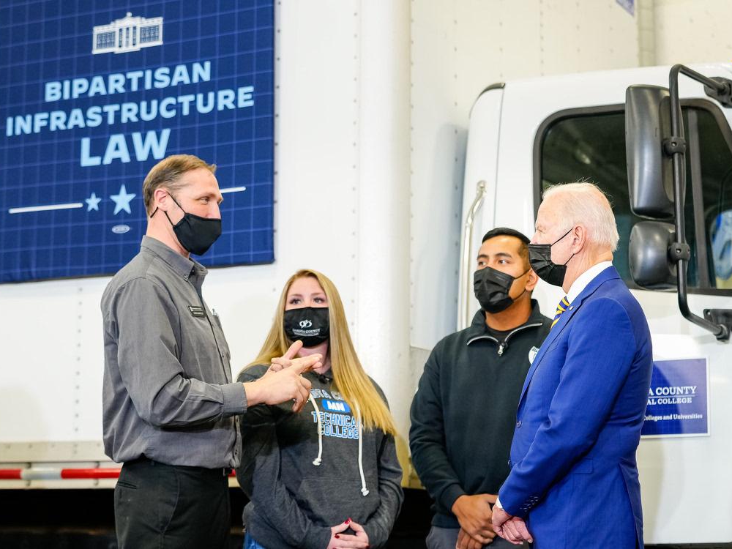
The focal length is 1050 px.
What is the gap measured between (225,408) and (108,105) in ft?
7.08

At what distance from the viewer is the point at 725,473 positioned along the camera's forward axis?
12.8 feet

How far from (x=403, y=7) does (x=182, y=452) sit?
7.01ft

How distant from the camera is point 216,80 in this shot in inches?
181

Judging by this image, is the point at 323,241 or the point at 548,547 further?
the point at 323,241

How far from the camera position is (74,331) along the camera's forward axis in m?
4.69

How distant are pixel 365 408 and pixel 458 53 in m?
1.79

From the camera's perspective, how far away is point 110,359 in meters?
3.25

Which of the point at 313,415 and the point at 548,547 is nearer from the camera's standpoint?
the point at 548,547

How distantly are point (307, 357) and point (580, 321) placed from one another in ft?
3.21

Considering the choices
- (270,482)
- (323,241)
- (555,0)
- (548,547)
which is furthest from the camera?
(555,0)

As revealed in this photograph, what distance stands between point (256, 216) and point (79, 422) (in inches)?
47.6

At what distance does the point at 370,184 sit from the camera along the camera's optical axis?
425 centimetres

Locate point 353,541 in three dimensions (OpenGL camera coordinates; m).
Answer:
(-0.04, -0.93, -3.68)

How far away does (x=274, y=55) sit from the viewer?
4.54 metres

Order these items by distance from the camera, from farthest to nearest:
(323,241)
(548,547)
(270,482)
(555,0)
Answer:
(555,0) > (323,241) > (270,482) > (548,547)

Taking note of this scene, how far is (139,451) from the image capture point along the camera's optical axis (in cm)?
312

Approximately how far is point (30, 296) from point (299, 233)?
1.35 m

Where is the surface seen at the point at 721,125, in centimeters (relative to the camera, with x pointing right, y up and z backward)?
(139, 58, -413)

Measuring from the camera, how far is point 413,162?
14.4 ft

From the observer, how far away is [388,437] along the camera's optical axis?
13.2 ft

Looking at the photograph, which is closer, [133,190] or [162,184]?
[162,184]

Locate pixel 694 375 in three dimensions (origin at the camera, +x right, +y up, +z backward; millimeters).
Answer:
(1231, -377, -3949)
